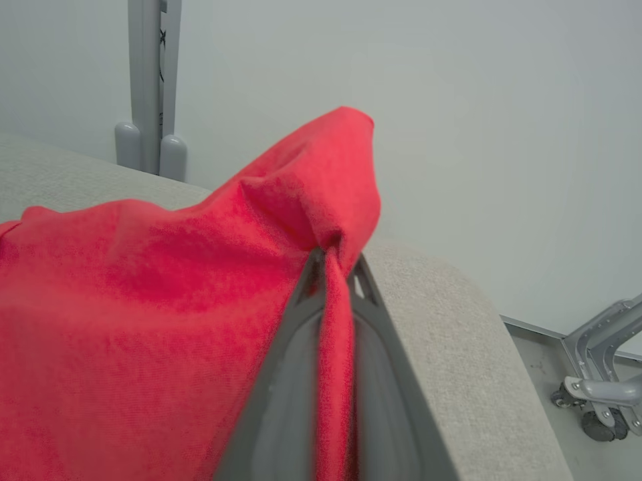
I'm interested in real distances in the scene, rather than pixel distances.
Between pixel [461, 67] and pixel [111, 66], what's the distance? approx 18.9 in
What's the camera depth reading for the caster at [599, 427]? Close to 25.2 in.
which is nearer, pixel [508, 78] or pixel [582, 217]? Looks like pixel [508, 78].
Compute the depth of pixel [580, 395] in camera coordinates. Close to 25.5 in.
